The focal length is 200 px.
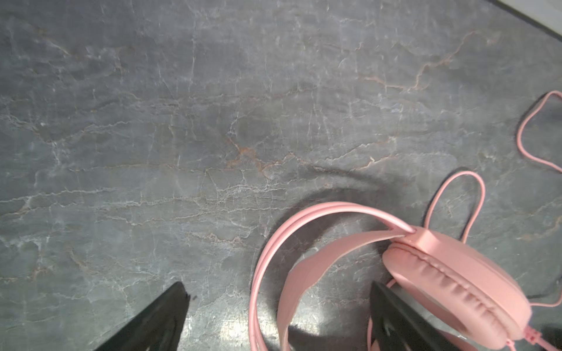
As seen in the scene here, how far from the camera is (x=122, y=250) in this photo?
16.9cm

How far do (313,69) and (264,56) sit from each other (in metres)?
0.057

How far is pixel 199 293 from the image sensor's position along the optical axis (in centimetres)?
18.2

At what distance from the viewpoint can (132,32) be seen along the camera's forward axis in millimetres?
179

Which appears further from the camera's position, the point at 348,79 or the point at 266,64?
the point at 348,79

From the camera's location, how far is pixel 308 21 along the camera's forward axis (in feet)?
0.732

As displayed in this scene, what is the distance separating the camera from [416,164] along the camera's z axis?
0.250m

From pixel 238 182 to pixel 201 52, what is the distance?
0.126 metres

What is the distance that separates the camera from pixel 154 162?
178mm

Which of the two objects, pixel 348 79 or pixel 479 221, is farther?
pixel 479 221

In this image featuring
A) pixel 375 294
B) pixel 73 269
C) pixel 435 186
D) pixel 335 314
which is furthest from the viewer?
pixel 435 186

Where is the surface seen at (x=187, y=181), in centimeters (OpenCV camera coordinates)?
(-8.6, 0.3, 18.4)

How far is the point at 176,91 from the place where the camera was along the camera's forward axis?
186 millimetres

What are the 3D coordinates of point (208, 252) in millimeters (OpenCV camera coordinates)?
(-67, 65, 185)

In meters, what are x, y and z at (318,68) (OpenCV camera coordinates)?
(0.044, -0.118, 0.223)

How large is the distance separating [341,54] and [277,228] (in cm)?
20.2

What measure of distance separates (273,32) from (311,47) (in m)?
0.044

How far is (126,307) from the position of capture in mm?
167

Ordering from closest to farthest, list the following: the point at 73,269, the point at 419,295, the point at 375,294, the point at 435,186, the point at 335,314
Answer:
1. the point at 375,294
2. the point at 73,269
3. the point at 419,295
4. the point at 335,314
5. the point at 435,186

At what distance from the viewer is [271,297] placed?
0.647ft

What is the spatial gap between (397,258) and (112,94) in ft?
0.967

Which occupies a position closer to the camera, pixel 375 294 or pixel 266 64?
pixel 375 294

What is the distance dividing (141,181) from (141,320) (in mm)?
140
